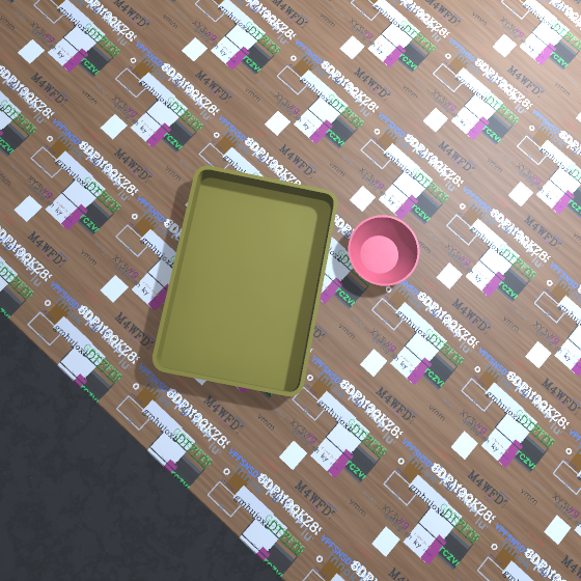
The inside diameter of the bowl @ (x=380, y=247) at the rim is 8.6 cm.
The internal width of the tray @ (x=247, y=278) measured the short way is 17.4 cm.
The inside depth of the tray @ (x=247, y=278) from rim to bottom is 3.0 cm.
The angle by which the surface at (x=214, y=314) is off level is 0 degrees.
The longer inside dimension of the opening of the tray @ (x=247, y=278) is 25.1 cm.
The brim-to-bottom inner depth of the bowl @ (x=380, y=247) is 2.6 cm.
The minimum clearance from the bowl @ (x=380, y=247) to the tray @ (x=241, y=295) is 2.3 cm.
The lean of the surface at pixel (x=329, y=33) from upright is 90 degrees.
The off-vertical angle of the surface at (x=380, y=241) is 88 degrees.
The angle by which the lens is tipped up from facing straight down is 9 degrees.
